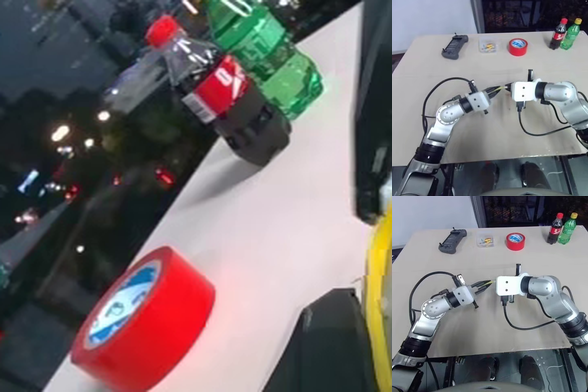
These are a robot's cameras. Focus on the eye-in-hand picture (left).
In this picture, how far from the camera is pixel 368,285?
8 centimeters
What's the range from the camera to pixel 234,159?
68 centimeters
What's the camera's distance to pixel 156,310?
44 centimeters
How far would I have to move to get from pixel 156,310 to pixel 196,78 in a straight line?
21 centimeters
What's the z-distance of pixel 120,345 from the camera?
44 centimeters
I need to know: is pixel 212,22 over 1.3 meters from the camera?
nope
